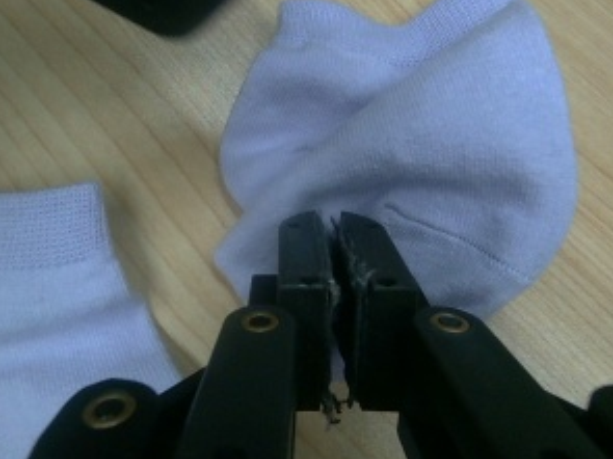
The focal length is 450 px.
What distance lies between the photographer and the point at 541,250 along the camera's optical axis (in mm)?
83

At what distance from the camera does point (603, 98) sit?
142 mm

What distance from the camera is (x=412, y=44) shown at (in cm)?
11.4

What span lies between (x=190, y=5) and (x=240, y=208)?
47 millimetres

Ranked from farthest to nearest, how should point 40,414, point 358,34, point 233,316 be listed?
point 358,34
point 40,414
point 233,316

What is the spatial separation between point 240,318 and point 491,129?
55mm

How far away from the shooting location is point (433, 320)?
0.067m

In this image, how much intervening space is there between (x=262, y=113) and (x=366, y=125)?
0.028 m

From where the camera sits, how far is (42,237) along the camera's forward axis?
0.091 meters

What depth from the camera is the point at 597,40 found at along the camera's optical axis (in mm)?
149

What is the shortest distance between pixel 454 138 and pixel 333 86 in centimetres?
3.4

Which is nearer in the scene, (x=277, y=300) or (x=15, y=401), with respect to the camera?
(x=277, y=300)

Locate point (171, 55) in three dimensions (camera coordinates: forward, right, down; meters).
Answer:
(0.128, -0.039, -0.050)

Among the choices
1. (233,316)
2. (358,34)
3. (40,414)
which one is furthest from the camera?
(358,34)

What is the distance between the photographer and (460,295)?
8.8 centimetres

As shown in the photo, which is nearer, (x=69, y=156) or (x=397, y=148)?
(x=397, y=148)

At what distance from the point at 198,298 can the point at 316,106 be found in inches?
2.10

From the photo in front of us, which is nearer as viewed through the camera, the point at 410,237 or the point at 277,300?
the point at 277,300

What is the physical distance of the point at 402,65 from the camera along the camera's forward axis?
111 mm

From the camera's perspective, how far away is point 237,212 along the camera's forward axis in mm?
110

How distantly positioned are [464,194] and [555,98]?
0.023 meters

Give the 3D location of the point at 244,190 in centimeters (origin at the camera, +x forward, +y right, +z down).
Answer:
(10.4, -1.5, -0.9)

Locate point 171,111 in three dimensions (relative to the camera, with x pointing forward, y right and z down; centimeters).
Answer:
(12.2, -3.7, -3.3)
